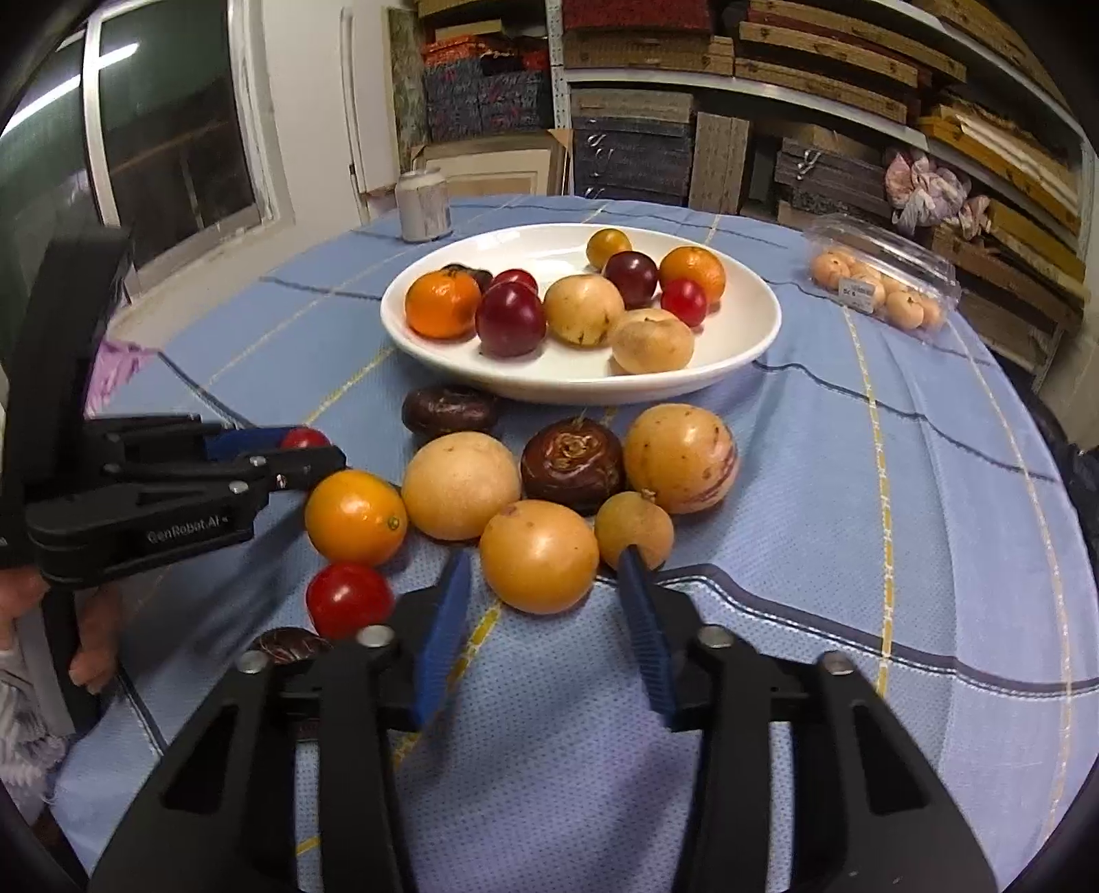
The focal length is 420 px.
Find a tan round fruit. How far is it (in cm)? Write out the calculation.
Location: (538, 555)
Opposite edges: (479, 544), (597, 571)
Span in the image = √((597 − 479)² + (571 − 544)²) = 121 px
Physical span ≈ 4.0 cm
Distance = focal length × physical span ÷ span in the image = 420 × 4.0 ÷ 121 = 13.9 cm
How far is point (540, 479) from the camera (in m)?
0.163
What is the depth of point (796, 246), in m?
0.430
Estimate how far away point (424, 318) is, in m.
0.235
